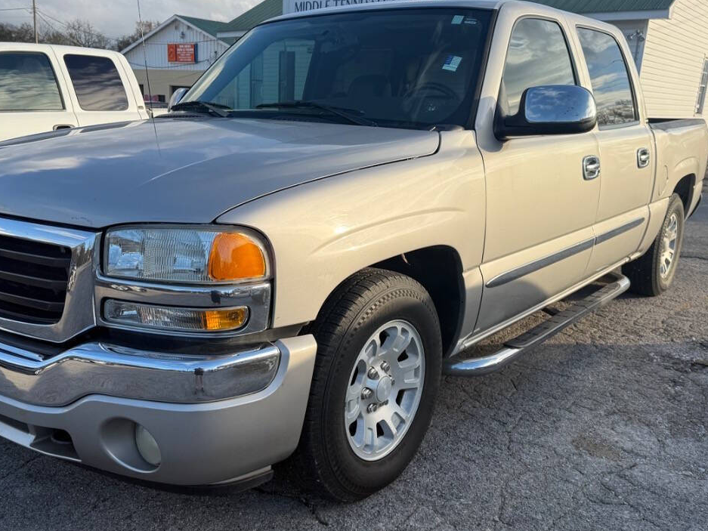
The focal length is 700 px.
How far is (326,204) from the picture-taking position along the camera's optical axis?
7.40 feet

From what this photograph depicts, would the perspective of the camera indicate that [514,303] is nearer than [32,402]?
No

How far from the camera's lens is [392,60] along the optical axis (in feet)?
10.9

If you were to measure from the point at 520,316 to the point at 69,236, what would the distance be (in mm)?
2339

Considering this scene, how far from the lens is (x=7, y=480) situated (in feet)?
8.88

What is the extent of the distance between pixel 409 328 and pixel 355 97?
120cm

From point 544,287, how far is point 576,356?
100cm

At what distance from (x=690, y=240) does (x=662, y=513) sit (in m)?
6.92

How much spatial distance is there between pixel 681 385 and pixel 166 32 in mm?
31395

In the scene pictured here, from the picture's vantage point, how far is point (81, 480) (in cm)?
275

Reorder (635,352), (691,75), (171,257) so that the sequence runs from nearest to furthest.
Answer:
(171,257), (635,352), (691,75)

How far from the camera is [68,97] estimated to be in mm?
6581

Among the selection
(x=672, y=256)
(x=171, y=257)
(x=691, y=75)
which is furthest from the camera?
(x=691, y=75)

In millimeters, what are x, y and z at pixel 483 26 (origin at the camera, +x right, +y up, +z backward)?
(589, 1096, -3298)

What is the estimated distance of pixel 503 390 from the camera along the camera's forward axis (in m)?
3.90

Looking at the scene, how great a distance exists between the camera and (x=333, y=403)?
2328 mm

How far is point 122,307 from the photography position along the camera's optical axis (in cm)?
204

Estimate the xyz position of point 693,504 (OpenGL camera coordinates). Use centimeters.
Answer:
(136, -96, -283)

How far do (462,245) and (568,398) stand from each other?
1416mm

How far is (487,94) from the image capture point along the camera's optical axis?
3.12m

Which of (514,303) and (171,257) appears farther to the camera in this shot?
(514,303)

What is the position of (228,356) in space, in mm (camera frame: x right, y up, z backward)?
(-365, -266, -2002)

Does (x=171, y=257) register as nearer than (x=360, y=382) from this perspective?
Yes
